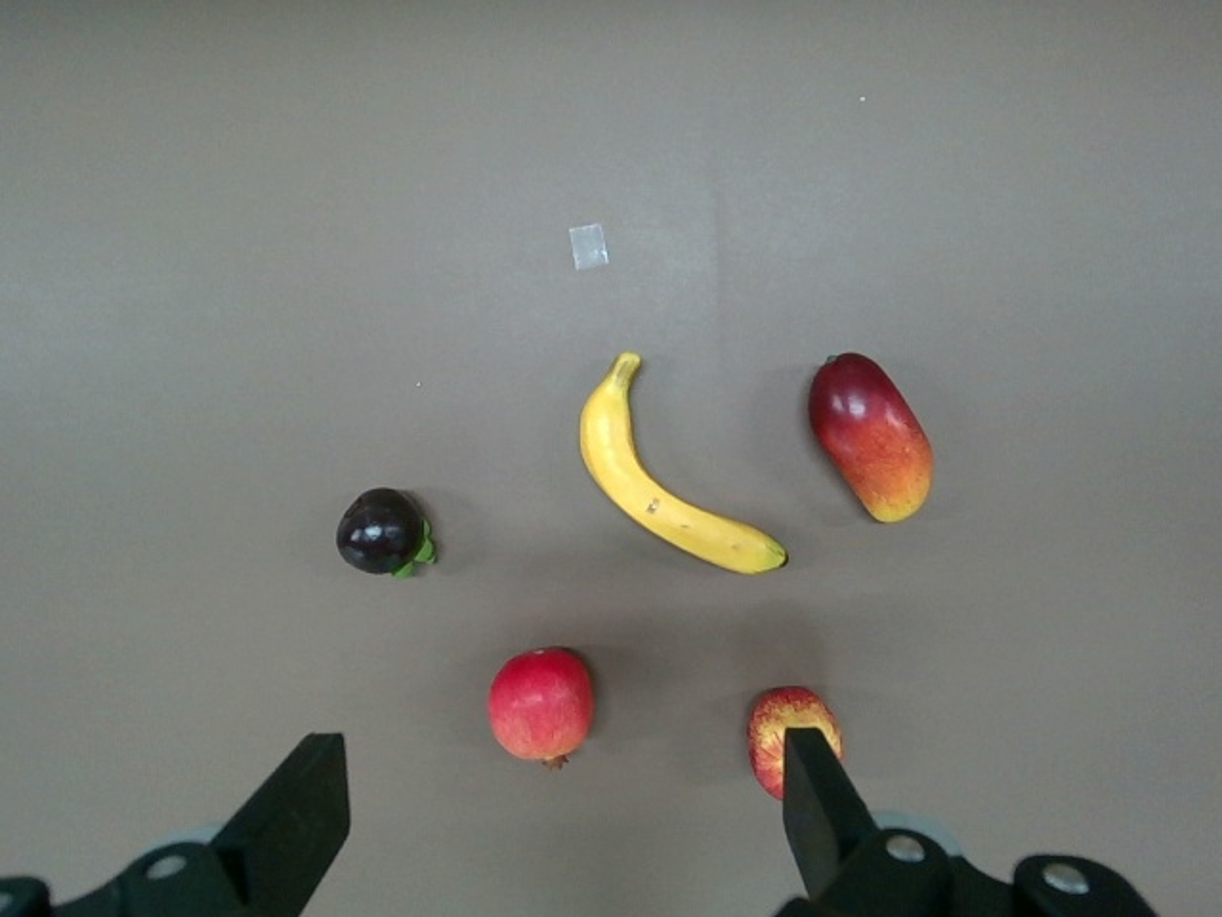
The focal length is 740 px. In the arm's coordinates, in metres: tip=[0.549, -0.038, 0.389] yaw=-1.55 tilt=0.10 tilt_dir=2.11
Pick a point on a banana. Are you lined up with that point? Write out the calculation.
Banana: pixel (728, 543)
Spot straight below the gripper: (646, 486)
Gap right in the picture ≈ 0.057 m
Gap up in the picture ≈ -0.041 m
Picture right, in the arm's axes = (cos(yaw), sin(yaw)) = (cos(-1.55), sin(-1.55)) = (0.021, -1.000)
Picture up, in the arm's axes = (-sin(yaw), cos(yaw)) = (1.000, 0.021)
Move = gap right × picture right + gap up × picture up = 0.057 × (0.021, -1.000) + (-0.041) × (1.000, 0.021) = (-0.040, -0.058) m
New position = tip + move = (0.549, -0.038) + (-0.040, -0.058) = (0.509, -0.096) m
Length of the move = √((-0.040)² + (-0.058)²) = 0.070 m
Lined up (within 0.02 m)? 0.070 ≥ 0.02, so no
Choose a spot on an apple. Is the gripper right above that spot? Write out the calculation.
Apple: pixel (791, 705)
Spot straight below the gripper: (646, 486)
Gap right in the picture ≈ 0.103 m
Gap up in the picture ≈ -0.159 m
Picture right, in the arm's axes = (cos(yaw), sin(yaw)) = (cos(-1.55), sin(-1.55)) = (0.021, -1.000)
Picture up, in the arm's axes = (-sin(yaw), cos(yaw)) = (1.000, 0.021)
Move = gap right × picture right + gap up × picture up = 0.103 × (0.021, -1.000) + (-0.159) × (1.000, 0.021) = (-0.157, -0.106) m
New position = tip + move = (0.549, -0.038) + (-0.157, -0.106) = (0.392, -0.144) m
Length of the move = √((-0.157)² + (-0.106)²) = 0.189 m
Lined up (within 0.02 m)? 0.189 ≥ 0.02, so no
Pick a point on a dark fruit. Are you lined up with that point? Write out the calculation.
Dark fruit: pixel (384, 530)
Spot straight below the gripper: (646, 486)
Gap right in the picture ≈ -0.183 m
Gap up in the picture ≈ -0.028 m
Picture right, in the arm's axes = (cos(yaw), sin(yaw)) = (cos(-1.55), sin(-1.55)) = (0.021, -1.000)
Picture up, in the arm's axes = (-sin(yaw), cos(yaw)) = (1.000, 0.021)
Move = gap right × picture right + gap up × picture up = -0.183 × (0.021, -1.000) + (-0.028) × (1.000, 0.021) = (-0.032, 0.182) m
New position = tip + move = (0.549, -0.038) + (-0.032, 0.182) = (0.517, 0.144) m
Length of the move = √((-0.032)² + 0.182²) = 0.185 m
Lined up (within 0.02 m)? 0.185 ≥ 0.02, so no
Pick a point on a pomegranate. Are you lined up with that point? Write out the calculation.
Pomegranate: pixel (541, 698)
Spot straight below the gripper: (646, 486)
Gap right in the picture ≈ -0.073 m
Gap up in the picture ≈ -0.146 m
Picture right, in the arm's axes = (cos(yaw), sin(yaw)) = (cos(-1.55), sin(-1.55)) = (0.021, -1.000)
Picture up, in the arm's axes = (-sin(yaw), cos(yaw)) = (1.000, 0.021)
Move = gap right × picture right + gap up × picture up = -0.073 × (0.021, -1.000) + (-0.146) × (1.000, 0.021) = (-0.148, 0.070) m
New position = tip + move = (0.549, -0.038) + (-0.148, 0.070) = (0.401, 0.032) m
Length of the move = √((-0.148)² + 0.070²) = 0.164 m
Lined up (within 0.02 m)? 0.164 ≥ 0.02, so no
